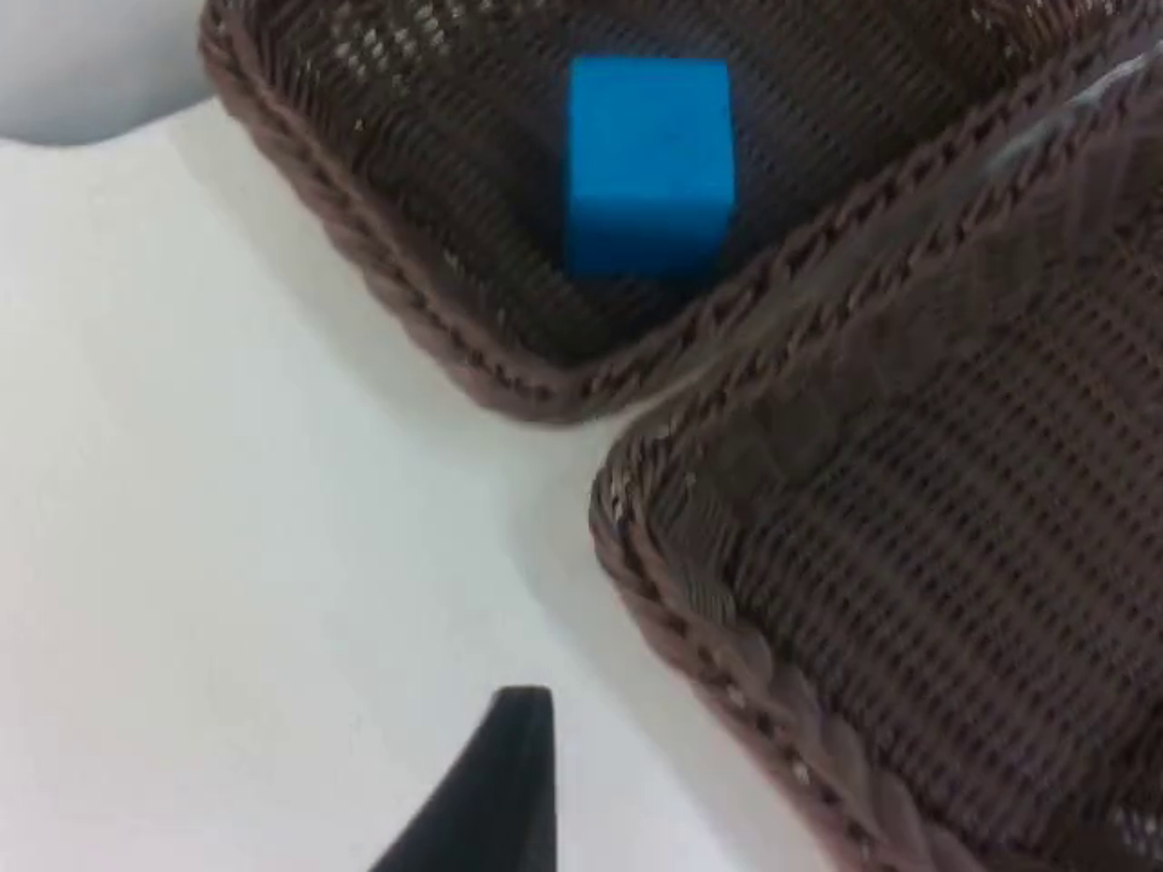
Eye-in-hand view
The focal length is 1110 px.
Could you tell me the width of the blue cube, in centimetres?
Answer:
To grasp the blue cube, the gripper must open about 4.9cm.
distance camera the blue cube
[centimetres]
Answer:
The blue cube has a depth from the camera of 33.5cm.
